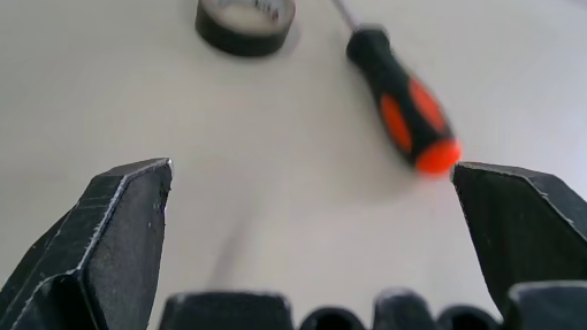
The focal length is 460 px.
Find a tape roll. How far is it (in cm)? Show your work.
Pixel: (246, 13)
Edges: (198, 0), (289, 26)
Apparent span = sqrt((289 - 198)^2 + (26 - 0)^2) = 95 px
Actual span: about 4.7 cm
Depth = focal length * actual span / apparent span = 460 * 4.7 / 95 = 22.8 cm
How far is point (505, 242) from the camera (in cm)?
8.3
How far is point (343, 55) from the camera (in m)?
0.258
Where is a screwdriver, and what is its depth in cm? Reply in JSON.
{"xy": [416, 122], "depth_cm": 21.4}
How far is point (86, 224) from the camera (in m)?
0.067
